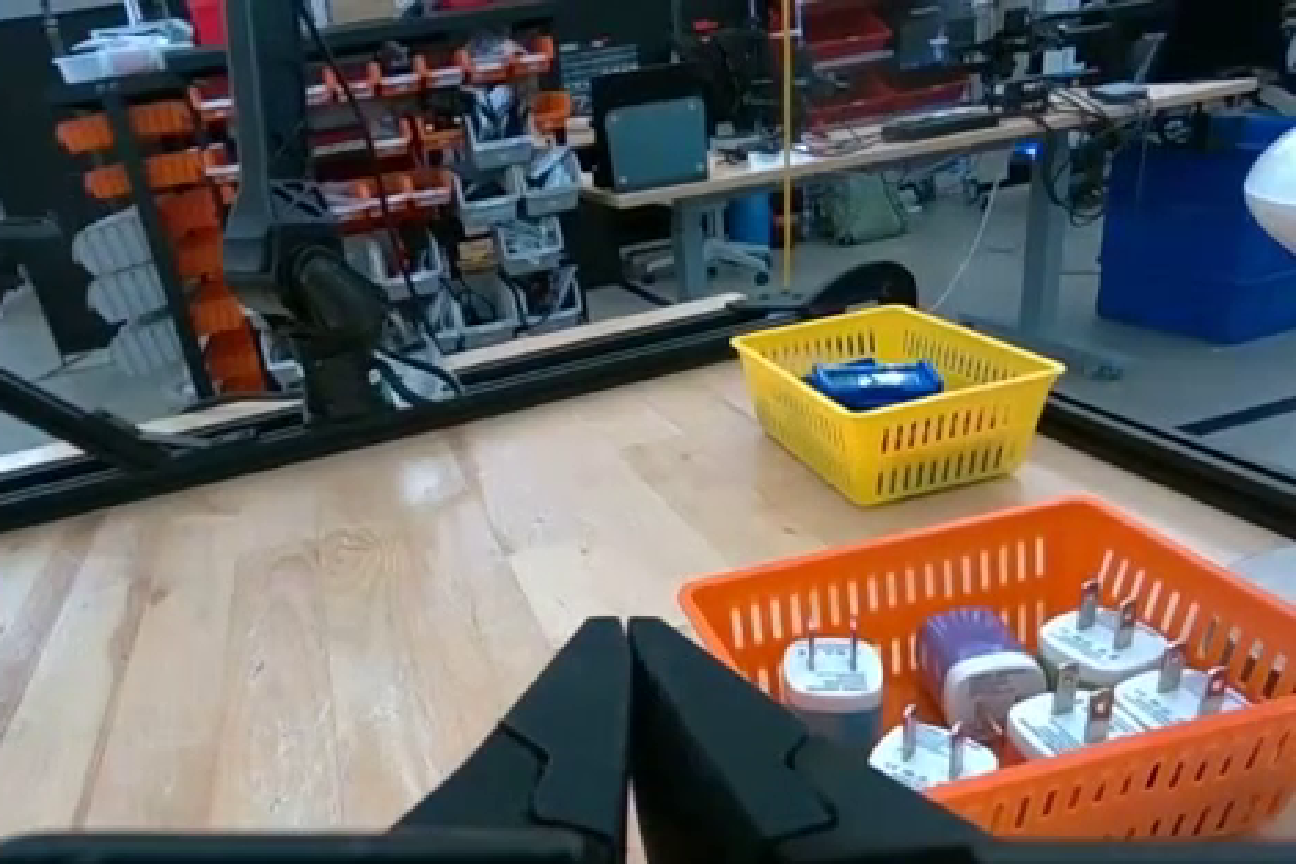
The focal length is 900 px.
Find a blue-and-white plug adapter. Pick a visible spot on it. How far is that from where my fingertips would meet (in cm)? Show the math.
Where the fingertips would meet: pixel (618, 652), depth ≈ 10.9 cm
Blue-and-white plug adapter: pixel (1170, 697), depth ≈ 24.5 cm
Forward = object depth - fingertip depth = 24.5 - 10.9 = 13.6 cm
Right of the fingertips ≈ 16.7 cm
Down from the fingertips ≈ 3.6 cm
Total distance = √(forward² + right² + down²) = √(13.6² + 16.7² + 3.6²) = 21.8 cm
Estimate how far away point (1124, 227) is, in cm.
267.8
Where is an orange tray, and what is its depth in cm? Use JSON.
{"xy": [1201, 780], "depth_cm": 22.4}
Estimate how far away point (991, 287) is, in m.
3.162
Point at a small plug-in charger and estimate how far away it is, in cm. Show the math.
Position in the image: (1096, 636)
Edge pixels: (1070, 615), (1130, 675)
Span in pixels = √((1130 - 1070)² + (675 - 615)²) = 85 px
Actual span ≈ 2.6 cm
Distance = focal length · actual span / span in pixels = 900 · 2.6 / 85 = 27.5 cm
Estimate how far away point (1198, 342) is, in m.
2.584
